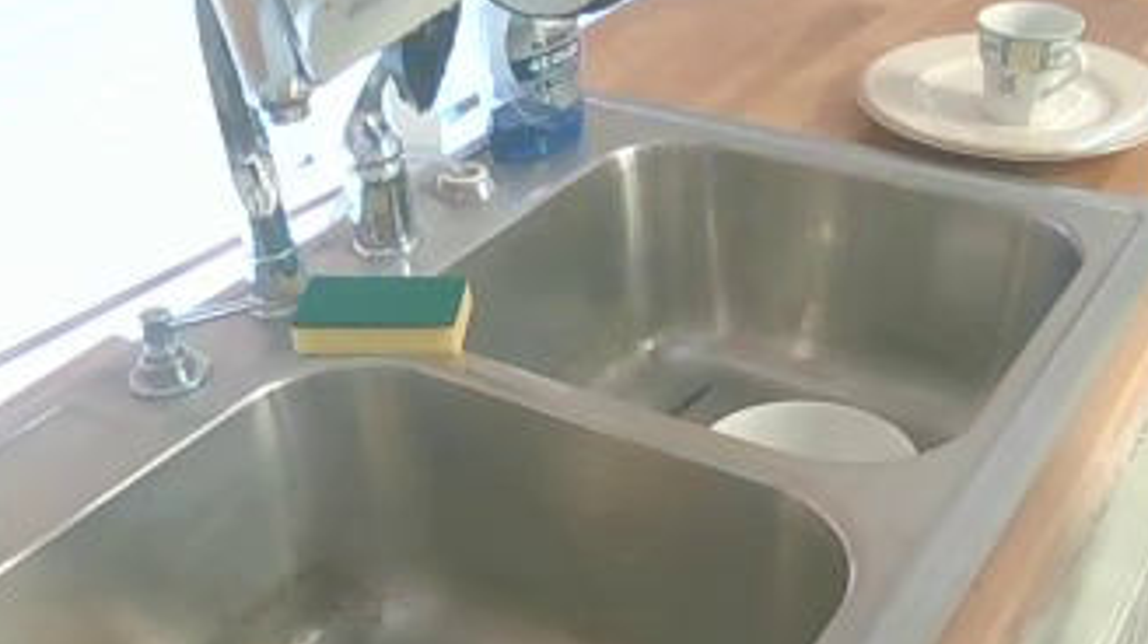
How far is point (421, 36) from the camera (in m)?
0.83
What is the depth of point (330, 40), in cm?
75.1
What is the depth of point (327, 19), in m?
0.73
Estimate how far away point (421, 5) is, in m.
0.79
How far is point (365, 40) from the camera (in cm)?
77.5
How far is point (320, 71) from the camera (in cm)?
76.4
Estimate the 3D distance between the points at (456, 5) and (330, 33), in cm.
11.2
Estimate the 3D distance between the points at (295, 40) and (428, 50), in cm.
11.9
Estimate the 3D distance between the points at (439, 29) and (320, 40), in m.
0.11
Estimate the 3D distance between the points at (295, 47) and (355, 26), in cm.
3.5
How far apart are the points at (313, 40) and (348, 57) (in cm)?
3.7
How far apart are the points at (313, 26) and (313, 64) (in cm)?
2.9
